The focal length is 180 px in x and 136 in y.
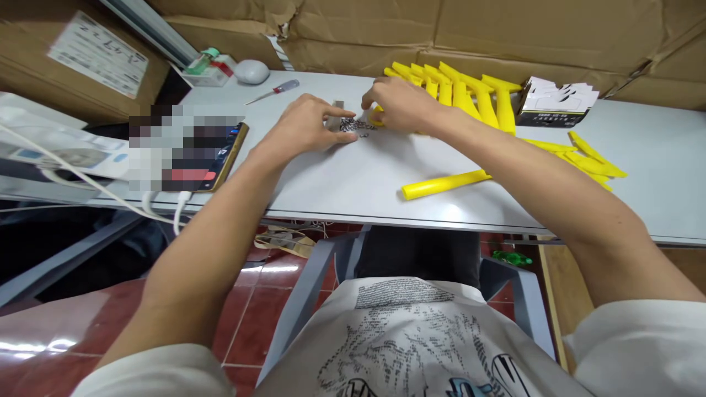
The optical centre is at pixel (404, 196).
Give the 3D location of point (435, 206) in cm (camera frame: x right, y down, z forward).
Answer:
(4.7, 2.0, 26.7)

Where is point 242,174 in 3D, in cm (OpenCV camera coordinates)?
(-17.9, -3.3, 19.6)

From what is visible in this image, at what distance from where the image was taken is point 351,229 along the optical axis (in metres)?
1.04

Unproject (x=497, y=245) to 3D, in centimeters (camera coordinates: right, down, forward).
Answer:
(57.6, 40.1, 109.5)

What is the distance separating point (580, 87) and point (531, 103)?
95 millimetres

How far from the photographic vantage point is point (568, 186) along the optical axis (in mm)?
157

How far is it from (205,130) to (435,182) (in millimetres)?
378

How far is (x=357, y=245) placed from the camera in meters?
0.60

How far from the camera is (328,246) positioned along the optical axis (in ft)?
1.44

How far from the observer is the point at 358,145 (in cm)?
29.7

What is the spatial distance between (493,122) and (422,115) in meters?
0.17

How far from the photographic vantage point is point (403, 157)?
292mm

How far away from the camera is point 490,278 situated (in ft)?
1.78

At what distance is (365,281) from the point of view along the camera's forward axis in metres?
0.45

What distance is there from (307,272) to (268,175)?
32.1 cm

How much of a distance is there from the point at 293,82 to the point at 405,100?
0.911ft

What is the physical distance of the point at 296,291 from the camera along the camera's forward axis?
369 mm

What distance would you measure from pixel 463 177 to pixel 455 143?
0.264ft
